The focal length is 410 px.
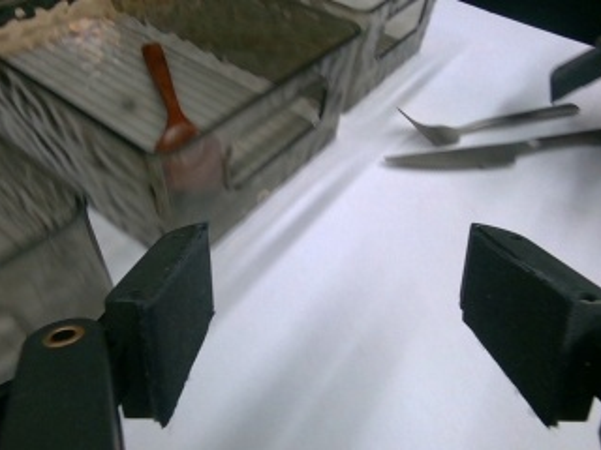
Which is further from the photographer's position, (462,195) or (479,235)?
(462,195)

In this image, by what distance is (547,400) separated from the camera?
7.3 centimetres

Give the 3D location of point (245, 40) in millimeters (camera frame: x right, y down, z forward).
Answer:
(-40, -133, 292)

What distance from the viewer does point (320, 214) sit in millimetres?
239

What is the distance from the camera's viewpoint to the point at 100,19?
35.3cm

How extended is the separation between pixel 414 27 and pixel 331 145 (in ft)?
0.474

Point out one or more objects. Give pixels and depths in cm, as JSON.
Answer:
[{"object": "spoon", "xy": [168, 100], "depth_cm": 27.7}]

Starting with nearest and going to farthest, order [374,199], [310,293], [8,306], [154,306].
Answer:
[154,306] < [8,306] < [310,293] < [374,199]

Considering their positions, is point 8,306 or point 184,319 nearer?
point 184,319

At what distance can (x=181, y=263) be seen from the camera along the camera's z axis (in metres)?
0.081

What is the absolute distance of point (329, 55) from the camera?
20.7 cm

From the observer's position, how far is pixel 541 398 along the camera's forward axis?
0.244ft

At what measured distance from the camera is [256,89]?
12.15 inches

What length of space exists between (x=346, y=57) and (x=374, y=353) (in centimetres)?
15.8

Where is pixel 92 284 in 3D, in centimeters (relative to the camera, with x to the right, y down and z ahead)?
(-7.7, 2.2, 15.1)

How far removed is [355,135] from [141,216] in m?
0.162

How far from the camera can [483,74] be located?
1.193 feet

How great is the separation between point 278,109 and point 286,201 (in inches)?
2.46
